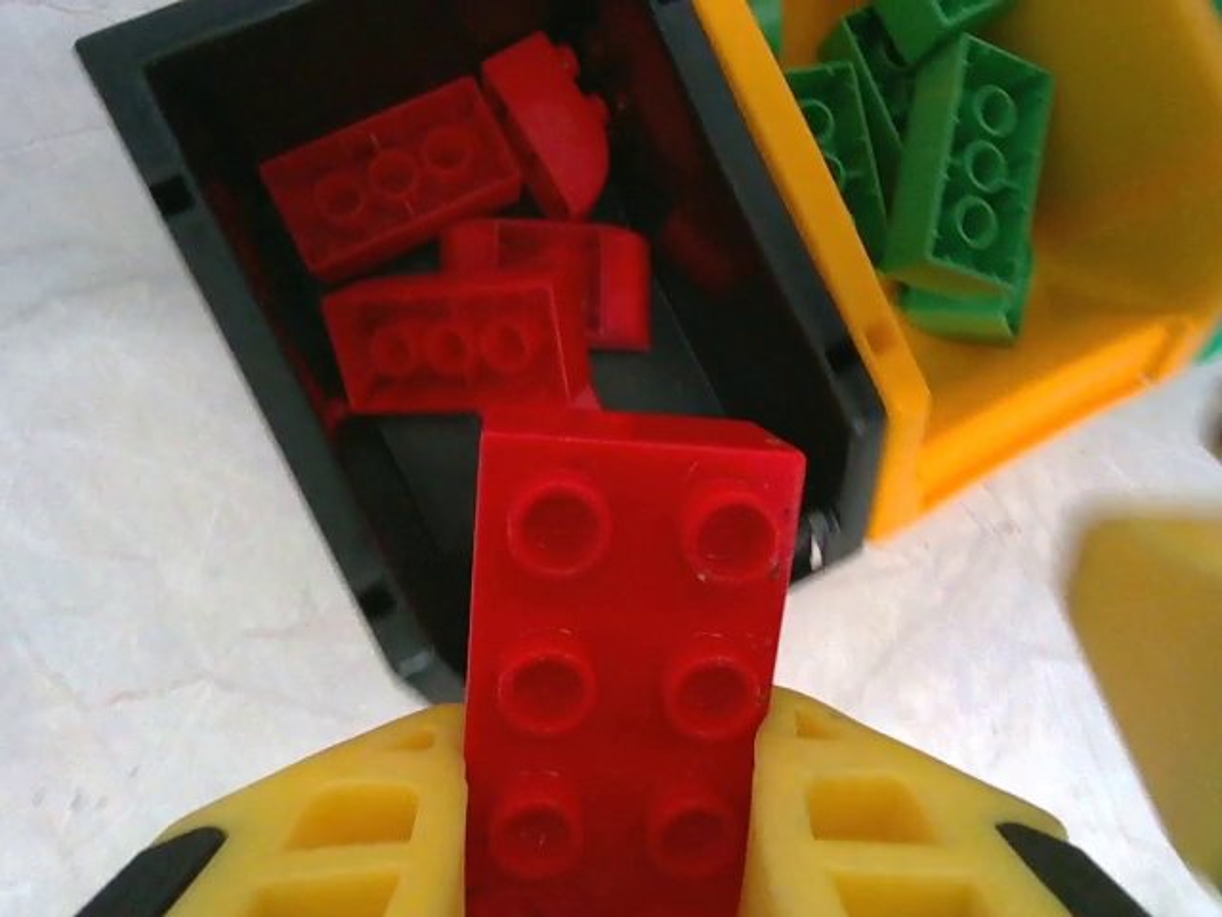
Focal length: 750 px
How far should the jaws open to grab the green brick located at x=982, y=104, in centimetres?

3.7cm wide.

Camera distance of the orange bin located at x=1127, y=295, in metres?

It's roughly 0.225m from the lens.

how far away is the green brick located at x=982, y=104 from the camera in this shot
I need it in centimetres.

21.1cm, roughly.

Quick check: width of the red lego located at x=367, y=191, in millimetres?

My estimate is 35mm.

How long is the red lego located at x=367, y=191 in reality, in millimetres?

Probably 64mm.

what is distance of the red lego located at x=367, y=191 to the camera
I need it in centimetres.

It's 20.8cm away.

